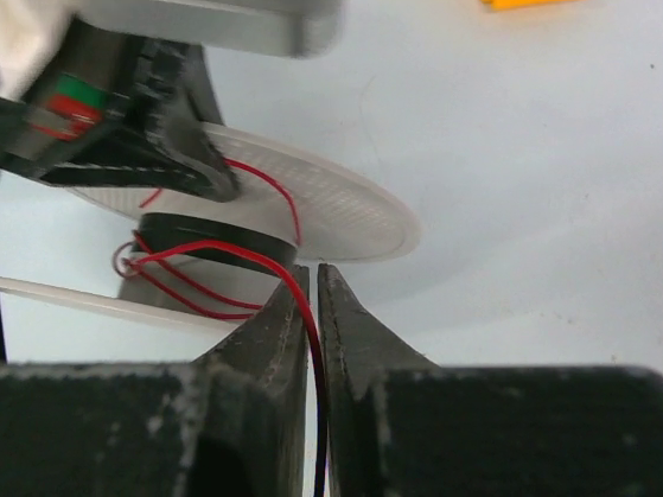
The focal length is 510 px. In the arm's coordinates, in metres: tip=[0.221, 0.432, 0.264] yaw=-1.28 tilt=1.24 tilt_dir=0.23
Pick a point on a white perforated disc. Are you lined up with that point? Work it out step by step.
White perforated disc: pixel (357, 223)
Going straight down, the gripper lands at: (253, 349)
Offset right in the picture ≈ 0.033 m
Offset up in the picture ≈ 0.041 m
Picture right, in the arm's axes = (cos(yaw), sin(yaw)) = (cos(-1.28), sin(-1.28)) = (0.287, -0.958)
Picture up, in the arm's axes = (-sin(yaw), cos(yaw)) = (0.958, 0.287)
Move = offset right × picture right + offset up × picture up = 0.033 × (0.287, -0.958) + 0.041 × (0.958, 0.287) = (0.049, -0.020) m
New position = tip + move = (0.221, 0.432) + (0.049, -0.020) = (0.270, 0.412) m
Distance to move = √(0.049² + (-0.020)²) = 0.053 m
Lined up (within 0.02 m)? 0.053 ≥ 0.02, so no
